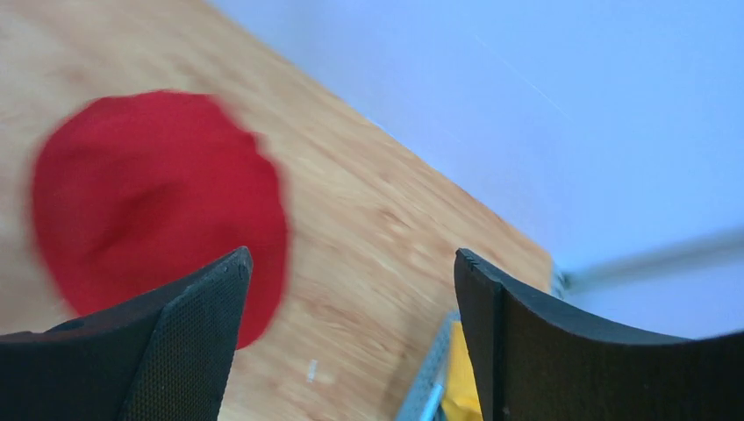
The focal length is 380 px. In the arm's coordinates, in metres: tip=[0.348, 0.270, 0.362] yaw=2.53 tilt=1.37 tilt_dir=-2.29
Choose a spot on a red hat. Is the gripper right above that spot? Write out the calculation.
Red hat: at (156, 195)
Spot straight below the gripper: (216, 350)
Gap right in the image: about -0.081 m
Gap up in the image: about 0.059 m
Image right, in the arm's axes = (cos(yaw), sin(yaw)) = (cos(2.53), sin(2.53)) = (-0.819, 0.574)
Image up, in the arm's axes = (-sin(yaw), cos(yaw)) = (-0.574, -0.819)
Move = gap right * image right + gap up * image up = -0.081 * (-0.819, 0.574) + 0.059 * (-0.574, -0.819) = (0.032, -0.095) m
Goal = tip + move = (0.348, 0.270) + (0.032, -0.095) = (0.380, 0.175) m
Length of the move = sqrt(0.032^2 + (-0.095)^2) = 0.100 m
Lined up (within 0.02 m)? 0.100 >= 0.02, so no
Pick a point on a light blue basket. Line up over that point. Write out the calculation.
Light blue basket: at (427, 398)
Spot straight below the gripper: (216, 350)
Gap right in the image: about 0.242 m
Gap up in the image: about -0.047 m
Image right, in the arm's axes = (cos(yaw), sin(yaw)) = (cos(2.53), sin(2.53)) = (-0.819, 0.574)
Image up, in the arm's axes = (-sin(yaw), cos(yaw)) = (-0.574, -0.819)
Move = gap right * image right + gap up * image up = 0.242 * (-0.819, 0.574) + (-0.047) * (-0.574, -0.819) = (-0.171, 0.177) m
Goal = tip + move = (0.348, 0.270) + (-0.171, 0.177) = (0.177, 0.447) m
Length of the move = sqrt((-0.171)^2 + 0.177^2) = 0.246 m
Lined up to begin with (within 0.02 m)? 0.246 >= 0.02, so no
